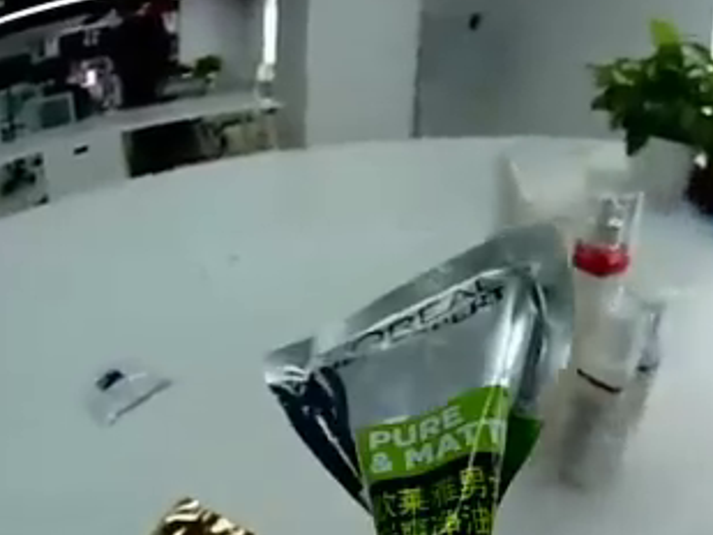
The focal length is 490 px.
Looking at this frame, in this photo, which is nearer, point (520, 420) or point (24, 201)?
point (520, 420)

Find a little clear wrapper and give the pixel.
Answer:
(123, 390)

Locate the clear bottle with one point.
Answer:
[605,287]

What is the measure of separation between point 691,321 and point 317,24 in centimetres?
252.3

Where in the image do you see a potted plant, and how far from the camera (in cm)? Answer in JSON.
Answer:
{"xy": [679, 102], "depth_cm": 72.2}

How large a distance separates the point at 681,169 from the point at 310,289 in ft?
2.625

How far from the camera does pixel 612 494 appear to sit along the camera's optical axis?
0.238 metres

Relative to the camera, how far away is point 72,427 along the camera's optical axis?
11.97 inches

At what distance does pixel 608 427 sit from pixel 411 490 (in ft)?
0.560

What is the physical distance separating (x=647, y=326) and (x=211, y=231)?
0.560m

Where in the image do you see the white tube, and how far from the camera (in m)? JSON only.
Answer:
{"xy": [633, 390], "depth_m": 0.224}

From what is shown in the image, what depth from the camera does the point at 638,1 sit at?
6.379 feet

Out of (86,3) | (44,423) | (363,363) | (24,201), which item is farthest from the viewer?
(86,3)

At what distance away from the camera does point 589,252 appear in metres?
0.244

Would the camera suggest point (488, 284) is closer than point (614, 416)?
Yes

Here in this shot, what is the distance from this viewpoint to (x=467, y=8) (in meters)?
2.920

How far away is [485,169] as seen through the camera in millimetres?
957

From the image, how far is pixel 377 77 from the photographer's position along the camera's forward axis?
275.2cm

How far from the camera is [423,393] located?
123 millimetres

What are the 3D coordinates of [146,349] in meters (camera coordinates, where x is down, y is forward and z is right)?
(0.064, 0.393, -0.184)

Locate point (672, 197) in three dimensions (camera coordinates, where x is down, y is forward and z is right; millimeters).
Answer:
(-170, 849, 637)
